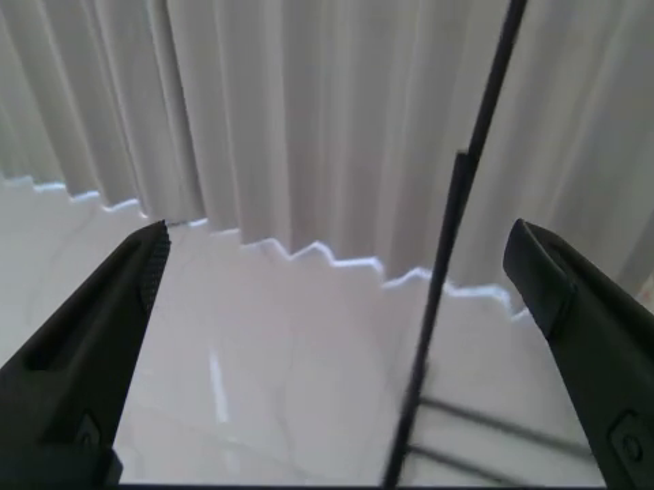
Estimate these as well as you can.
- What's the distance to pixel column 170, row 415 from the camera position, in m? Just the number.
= 1.07
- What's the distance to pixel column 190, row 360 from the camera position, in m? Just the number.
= 1.21
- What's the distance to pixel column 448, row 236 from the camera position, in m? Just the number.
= 0.75
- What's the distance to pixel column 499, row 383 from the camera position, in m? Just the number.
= 1.22
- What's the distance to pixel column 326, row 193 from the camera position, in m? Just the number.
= 1.50
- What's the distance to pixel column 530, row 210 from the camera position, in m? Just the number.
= 1.30
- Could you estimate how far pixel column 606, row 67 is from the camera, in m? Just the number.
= 1.04
